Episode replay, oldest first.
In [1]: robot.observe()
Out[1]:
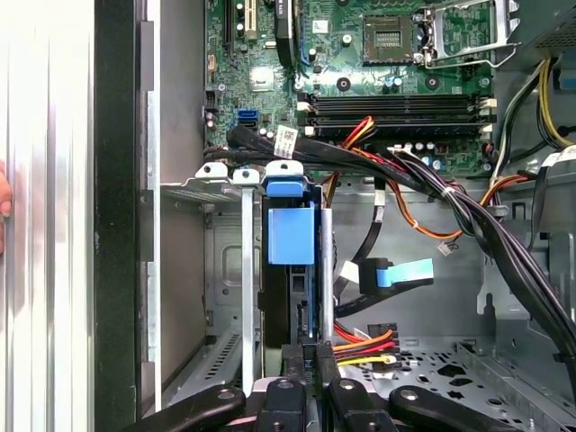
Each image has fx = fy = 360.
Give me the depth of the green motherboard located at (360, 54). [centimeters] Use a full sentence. Seen from the camera, the green motherboard located at (360, 54) lies at a depth of 30.4cm.
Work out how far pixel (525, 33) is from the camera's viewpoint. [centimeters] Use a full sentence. The camera depth at pixel (525, 33) is 26.5cm.
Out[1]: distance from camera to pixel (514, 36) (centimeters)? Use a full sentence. The camera sees pixel (514, 36) at a depth of 27.3cm.
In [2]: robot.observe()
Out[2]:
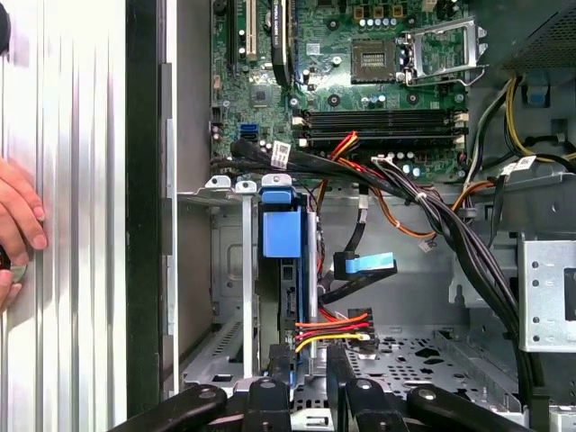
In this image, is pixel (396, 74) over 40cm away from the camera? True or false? False.
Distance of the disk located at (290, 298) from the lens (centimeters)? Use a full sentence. The disk located at (290, 298) lies at roughly 21.0cm from the camera.
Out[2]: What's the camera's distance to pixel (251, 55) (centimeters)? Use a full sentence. From the look of it, pixel (251, 55) is 33.7cm from the camera.
